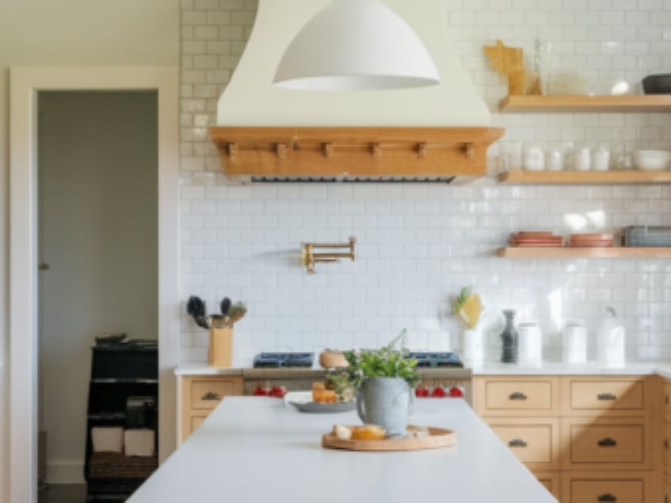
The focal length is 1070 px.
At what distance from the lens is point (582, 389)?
603 cm

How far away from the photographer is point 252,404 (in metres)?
4.74

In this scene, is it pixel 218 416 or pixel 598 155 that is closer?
pixel 218 416

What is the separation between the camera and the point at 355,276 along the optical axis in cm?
660

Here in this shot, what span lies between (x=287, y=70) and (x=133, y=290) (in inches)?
201

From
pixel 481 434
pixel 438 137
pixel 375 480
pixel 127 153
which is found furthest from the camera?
pixel 127 153

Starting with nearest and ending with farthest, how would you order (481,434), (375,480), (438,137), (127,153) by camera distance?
(375,480), (481,434), (438,137), (127,153)

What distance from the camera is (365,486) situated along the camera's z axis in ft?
9.46

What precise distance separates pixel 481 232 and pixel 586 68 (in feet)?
3.95

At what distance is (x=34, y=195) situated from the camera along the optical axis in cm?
651

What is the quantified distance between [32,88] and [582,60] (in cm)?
336

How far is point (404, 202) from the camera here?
21.7 feet

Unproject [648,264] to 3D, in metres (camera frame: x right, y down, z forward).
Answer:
(1.94, 0.08, 6.62)

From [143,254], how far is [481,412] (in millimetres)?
3128

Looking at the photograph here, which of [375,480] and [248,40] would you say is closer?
[375,480]

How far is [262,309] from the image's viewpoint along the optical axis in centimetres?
659

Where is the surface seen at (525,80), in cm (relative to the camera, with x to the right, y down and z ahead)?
(115, -103, 645)

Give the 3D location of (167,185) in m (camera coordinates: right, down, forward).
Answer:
(-1.02, -0.40, 6.55)

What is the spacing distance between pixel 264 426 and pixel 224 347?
7.60 feet

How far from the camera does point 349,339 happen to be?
6.60 metres

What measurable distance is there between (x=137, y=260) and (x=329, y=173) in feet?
8.35

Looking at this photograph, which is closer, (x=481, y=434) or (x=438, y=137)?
(x=481, y=434)

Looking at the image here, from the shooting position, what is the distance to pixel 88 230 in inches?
316
